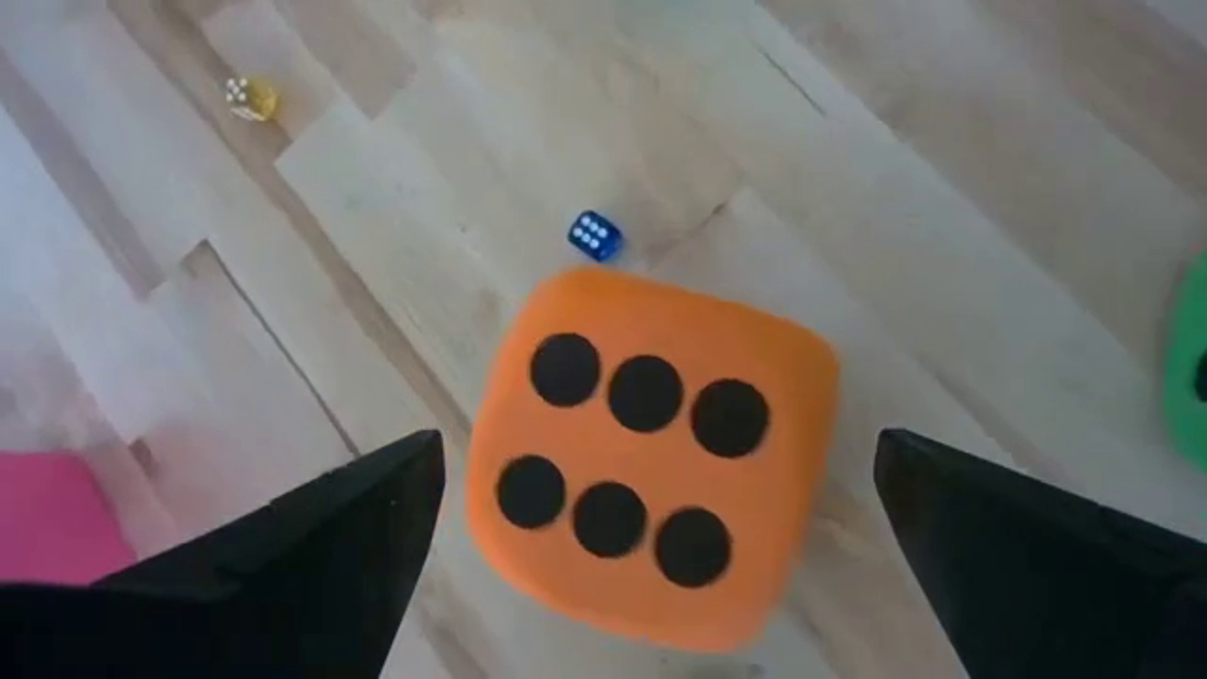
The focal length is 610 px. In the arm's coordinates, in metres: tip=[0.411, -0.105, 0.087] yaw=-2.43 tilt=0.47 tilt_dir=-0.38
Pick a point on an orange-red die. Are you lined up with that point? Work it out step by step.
Orange-red die: at (651, 463)
Spot straight below the gripper: (680, 441)
Gap right in the picture ~ -0.006 m
Gap up in the picture ~ -0.005 m
Picture right, in the arm's axes = (cos(yaw), sin(yaw)) = (cos(-2.43), sin(-2.43)) = (-0.757, -0.653)
Picture up, in the arm's axes = (-sin(yaw), cos(yaw)) = (0.653, -0.757)
Move = gap right * picture right + gap up * picture up = -0.006 * (-0.757, -0.653) + (-0.005) * (0.653, -0.757) = (0.001, 0.008) m
Target = tip + move = (0.411, -0.105) + (0.001, 0.008) = (0.412, -0.097) m
Length of the move = sqrt(0.001**2 + 0.008**2) = 0.008 m
Lined up (within 0.02 m)? 0.008 < 0.02, so yes
